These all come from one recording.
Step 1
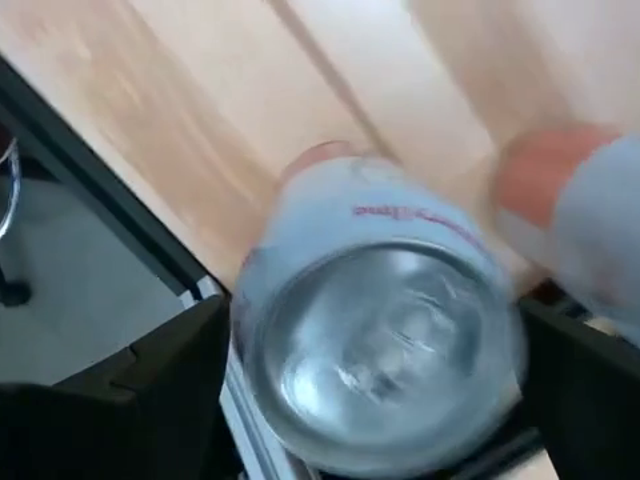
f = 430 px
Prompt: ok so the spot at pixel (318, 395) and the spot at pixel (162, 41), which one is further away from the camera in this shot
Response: The spot at pixel (162, 41)

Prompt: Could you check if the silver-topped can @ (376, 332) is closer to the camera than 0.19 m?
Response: Yes

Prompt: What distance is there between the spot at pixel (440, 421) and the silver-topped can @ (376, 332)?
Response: Roughly 0.025 m

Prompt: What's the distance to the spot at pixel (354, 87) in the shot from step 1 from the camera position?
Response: Roughly 0.181 m

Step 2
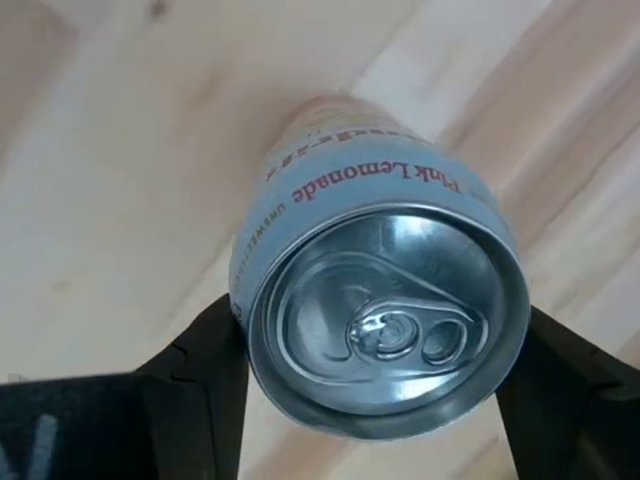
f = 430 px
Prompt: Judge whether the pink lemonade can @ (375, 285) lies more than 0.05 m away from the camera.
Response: Yes

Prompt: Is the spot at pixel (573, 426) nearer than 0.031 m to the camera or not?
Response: No

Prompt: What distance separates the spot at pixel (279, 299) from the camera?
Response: Roughly 0.082 m

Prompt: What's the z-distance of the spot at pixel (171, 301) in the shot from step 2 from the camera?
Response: Roughly 0.202 m

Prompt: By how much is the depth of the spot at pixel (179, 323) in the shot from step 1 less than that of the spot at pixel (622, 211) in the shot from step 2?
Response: 0.133 m

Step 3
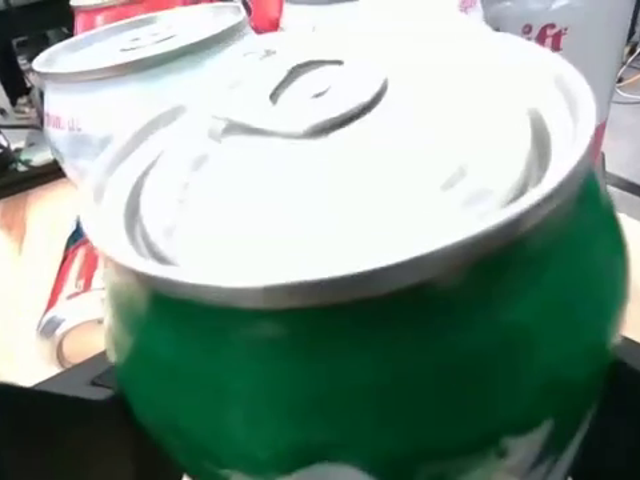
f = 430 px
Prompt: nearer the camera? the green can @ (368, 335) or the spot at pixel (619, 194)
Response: The green can @ (368, 335)

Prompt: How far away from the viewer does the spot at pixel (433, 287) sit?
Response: Roughly 0.050 m

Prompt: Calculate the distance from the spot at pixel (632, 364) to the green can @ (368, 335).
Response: Roughly 0.051 m

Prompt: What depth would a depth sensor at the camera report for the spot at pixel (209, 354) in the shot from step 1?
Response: Roughly 0.088 m

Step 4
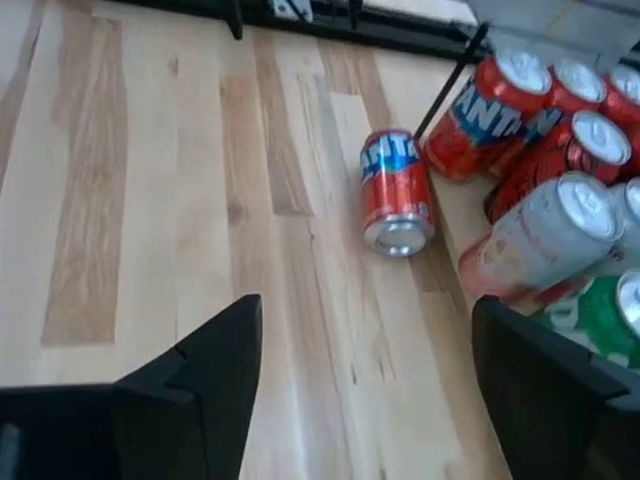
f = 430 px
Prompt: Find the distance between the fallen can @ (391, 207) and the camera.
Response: Roughly 0.384 m

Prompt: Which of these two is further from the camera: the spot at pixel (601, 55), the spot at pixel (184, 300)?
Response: The spot at pixel (601, 55)

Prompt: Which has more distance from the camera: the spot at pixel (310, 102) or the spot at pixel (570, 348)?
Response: The spot at pixel (310, 102)

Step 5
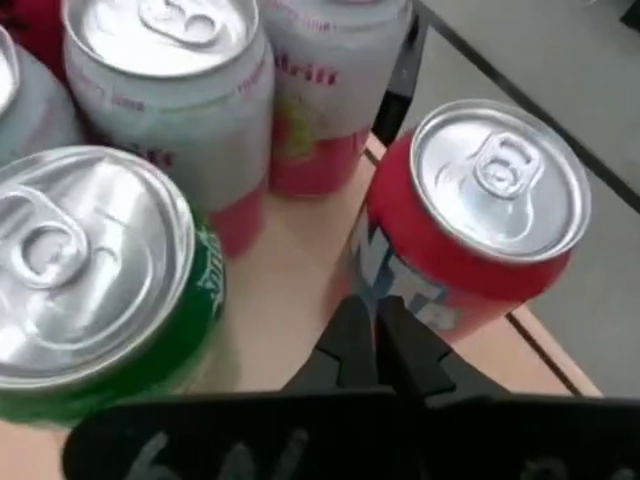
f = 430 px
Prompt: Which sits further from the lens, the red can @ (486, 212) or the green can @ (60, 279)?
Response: The red can

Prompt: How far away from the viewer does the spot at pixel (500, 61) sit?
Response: Roughly 1.748 m

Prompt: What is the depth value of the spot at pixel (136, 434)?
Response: Roughly 0.036 m

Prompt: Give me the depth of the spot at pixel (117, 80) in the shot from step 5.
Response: Roughly 0.126 m

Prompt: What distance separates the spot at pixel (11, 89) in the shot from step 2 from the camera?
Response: Roughly 0.166 m

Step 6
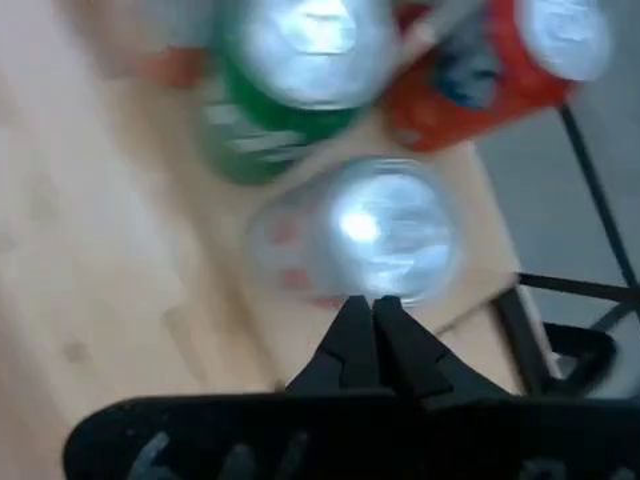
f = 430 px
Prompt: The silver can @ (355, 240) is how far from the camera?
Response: Roughly 0.158 m

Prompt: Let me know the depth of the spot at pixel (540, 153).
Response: Roughly 1.578 m

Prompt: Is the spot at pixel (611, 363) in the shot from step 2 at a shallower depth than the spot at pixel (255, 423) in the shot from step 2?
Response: Yes

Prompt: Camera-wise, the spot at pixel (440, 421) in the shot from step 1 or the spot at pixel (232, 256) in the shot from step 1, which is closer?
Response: The spot at pixel (440, 421) in the shot from step 1

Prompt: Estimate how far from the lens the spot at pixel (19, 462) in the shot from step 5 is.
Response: Roughly 0.211 m

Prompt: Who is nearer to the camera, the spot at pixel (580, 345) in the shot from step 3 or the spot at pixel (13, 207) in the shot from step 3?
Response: The spot at pixel (580, 345) in the shot from step 3

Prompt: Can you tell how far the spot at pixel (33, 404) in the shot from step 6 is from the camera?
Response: Roughly 0.246 m

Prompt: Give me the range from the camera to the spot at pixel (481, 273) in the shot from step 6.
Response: Roughly 0.352 m

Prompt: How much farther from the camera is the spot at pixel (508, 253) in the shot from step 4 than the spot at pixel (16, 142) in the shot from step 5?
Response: 0.207 m

